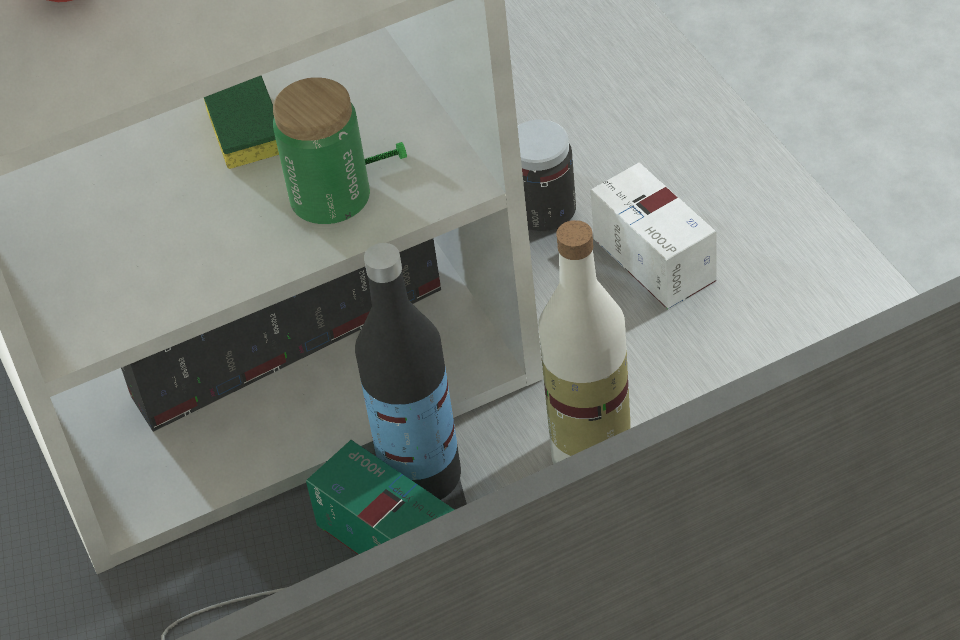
Measured from the camera, pixel 689,264 is 2.06 m away.
The distance from the camera to the bolt at pixel 397,151 is 1.87 m.
Along the camera's viewing axis, pixel 2,334 is 1.68 m out.
The sponge at pixel 243,122 is at a depth of 1.89 m.
Judging by eye, the jar at pixel 547,174 is 2.11 m from the camera.
